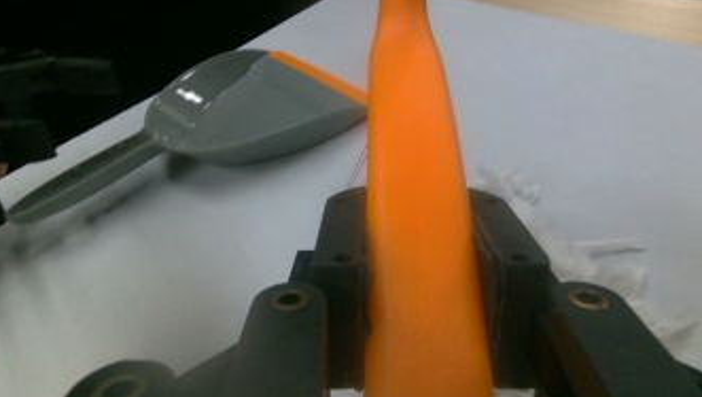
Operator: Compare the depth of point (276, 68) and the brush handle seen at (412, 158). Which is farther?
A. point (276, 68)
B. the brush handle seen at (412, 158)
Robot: A
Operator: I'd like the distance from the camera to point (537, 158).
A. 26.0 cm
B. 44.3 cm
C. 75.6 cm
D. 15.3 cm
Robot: A
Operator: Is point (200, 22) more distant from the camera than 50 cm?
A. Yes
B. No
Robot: A
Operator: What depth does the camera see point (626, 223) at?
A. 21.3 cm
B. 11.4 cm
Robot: A
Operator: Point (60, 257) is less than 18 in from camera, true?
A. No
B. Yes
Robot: B
